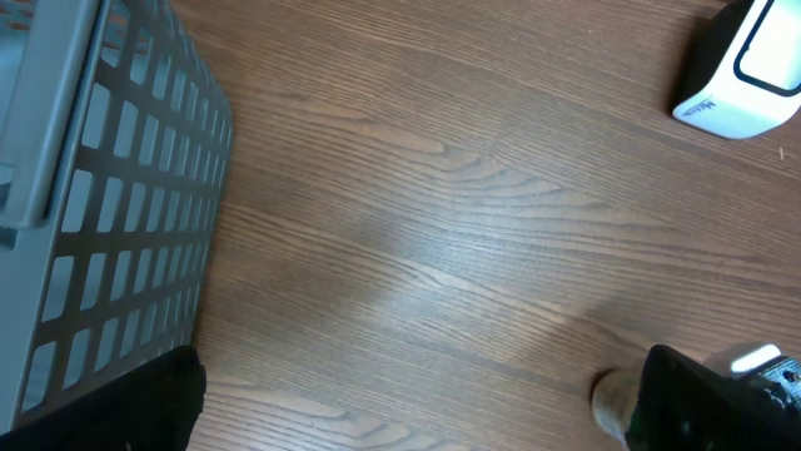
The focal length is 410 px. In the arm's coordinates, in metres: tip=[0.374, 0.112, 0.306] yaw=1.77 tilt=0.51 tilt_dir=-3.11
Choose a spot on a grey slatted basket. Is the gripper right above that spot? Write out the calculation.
Grey slatted basket: at (109, 188)
Spot straight below the gripper: (373, 274)
Error right in the image ≈ -0.121 m
Error up in the image ≈ 0.053 m
Image right, in the arm's axes = (cos(yaw), sin(yaw)) = (cos(1.77), sin(1.77)) = (-0.198, 0.980)
Image up, in the arm's axes = (-sin(yaw), cos(yaw)) = (-0.980, -0.198)
Move = error right × image right + error up × image up = -0.121 × (-0.198, 0.980) + 0.053 × (-0.980, -0.198) = (-0.028, -0.129) m
Goal = tip + move = (0.374, 0.112) + (-0.028, -0.129) = (0.346, -0.017) m
Length of the move = √((-0.028)² + (-0.129)²) = 0.132 m
Lined up (within 0.02 m)? 0.132 ≥ 0.02, so no
